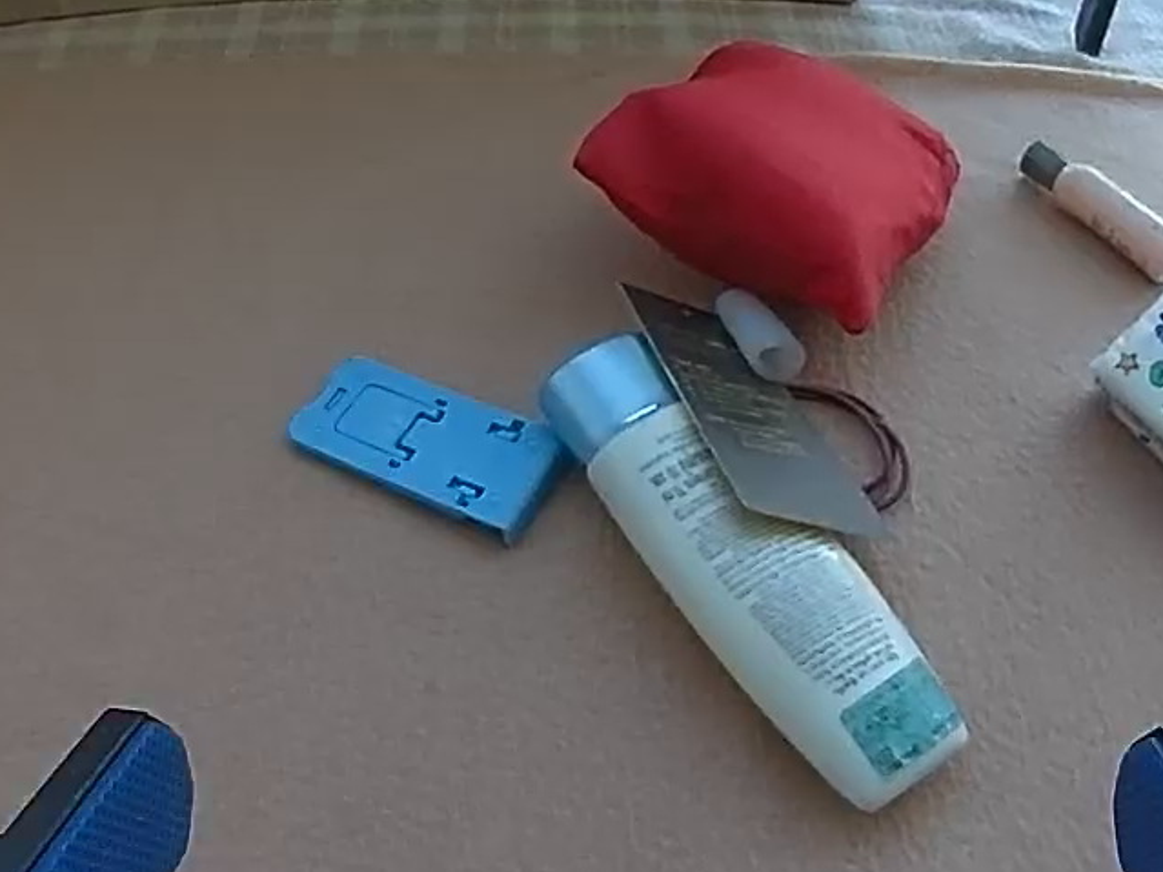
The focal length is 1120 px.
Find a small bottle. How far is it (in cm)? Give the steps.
Position in the image: (776, 599)
Edges: (687, 616), (801, 526)
Apparent span = √((801 − 687)² + (616 − 526)²) = 145 px
True span ≈ 3.6 cm
Depth = focal length × true span ÷ apparent span = 1120 × 3.6 ÷ 145 = 27.8 cm
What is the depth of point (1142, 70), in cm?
47.5
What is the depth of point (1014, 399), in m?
0.339
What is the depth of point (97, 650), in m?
0.268
